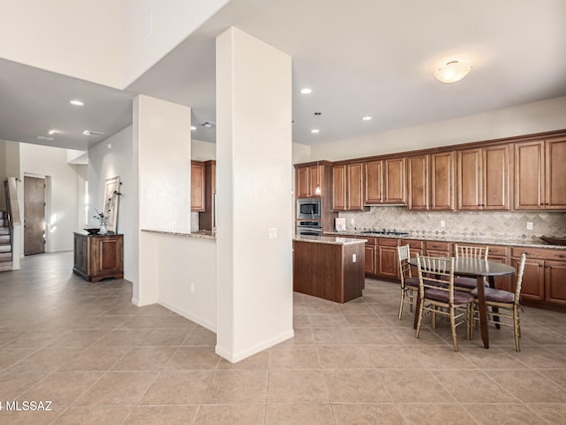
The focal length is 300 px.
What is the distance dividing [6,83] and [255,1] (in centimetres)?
369

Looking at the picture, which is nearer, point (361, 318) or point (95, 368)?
point (95, 368)

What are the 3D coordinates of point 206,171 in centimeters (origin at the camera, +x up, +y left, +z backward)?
(91, 170, -676)

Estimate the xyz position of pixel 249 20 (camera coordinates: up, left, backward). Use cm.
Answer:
(165, 29, -262)

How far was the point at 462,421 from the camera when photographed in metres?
1.96

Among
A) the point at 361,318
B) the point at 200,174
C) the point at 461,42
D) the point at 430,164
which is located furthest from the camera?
the point at 200,174

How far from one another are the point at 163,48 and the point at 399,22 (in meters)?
2.34

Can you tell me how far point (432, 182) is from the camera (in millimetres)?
5532

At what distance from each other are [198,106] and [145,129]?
90cm

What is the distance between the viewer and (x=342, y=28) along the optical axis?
9.15ft

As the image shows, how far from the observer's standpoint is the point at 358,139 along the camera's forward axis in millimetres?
6948

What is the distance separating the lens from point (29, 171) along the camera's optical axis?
32.8 ft

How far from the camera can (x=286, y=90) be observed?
320 centimetres

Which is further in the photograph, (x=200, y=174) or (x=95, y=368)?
(x=200, y=174)

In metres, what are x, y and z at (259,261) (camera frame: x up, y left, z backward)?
(-0.47, 0.23, -2.95)

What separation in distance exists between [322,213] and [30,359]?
210 inches

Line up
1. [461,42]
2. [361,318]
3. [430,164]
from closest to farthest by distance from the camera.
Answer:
[461,42], [361,318], [430,164]

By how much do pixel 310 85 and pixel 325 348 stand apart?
322 centimetres

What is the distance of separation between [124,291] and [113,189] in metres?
2.22

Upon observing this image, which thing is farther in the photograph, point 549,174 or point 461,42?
point 549,174

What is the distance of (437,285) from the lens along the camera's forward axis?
3672 millimetres

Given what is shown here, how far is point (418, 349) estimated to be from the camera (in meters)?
2.95

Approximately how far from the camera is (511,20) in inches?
105
